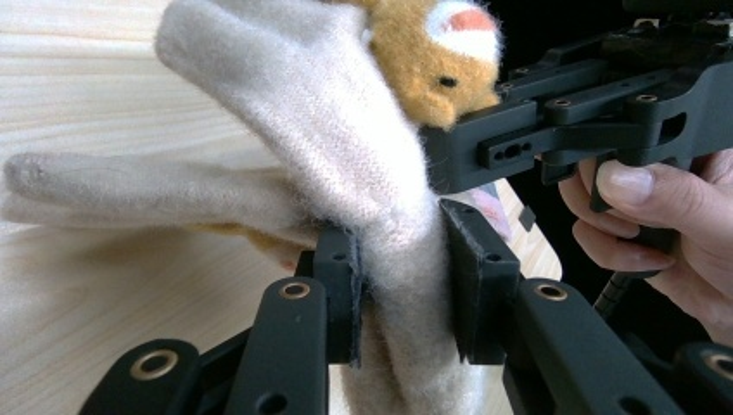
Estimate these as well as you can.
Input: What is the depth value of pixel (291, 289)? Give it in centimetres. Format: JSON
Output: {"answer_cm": 7.0}
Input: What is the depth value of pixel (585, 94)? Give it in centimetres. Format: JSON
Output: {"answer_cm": 12.0}
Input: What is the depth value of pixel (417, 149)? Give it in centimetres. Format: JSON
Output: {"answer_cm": 9.5}
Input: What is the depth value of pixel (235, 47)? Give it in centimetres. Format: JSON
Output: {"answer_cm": 8.1}
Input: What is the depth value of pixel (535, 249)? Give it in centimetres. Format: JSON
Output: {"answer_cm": 45.5}
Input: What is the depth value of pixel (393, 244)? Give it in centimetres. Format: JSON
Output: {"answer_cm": 8.5}
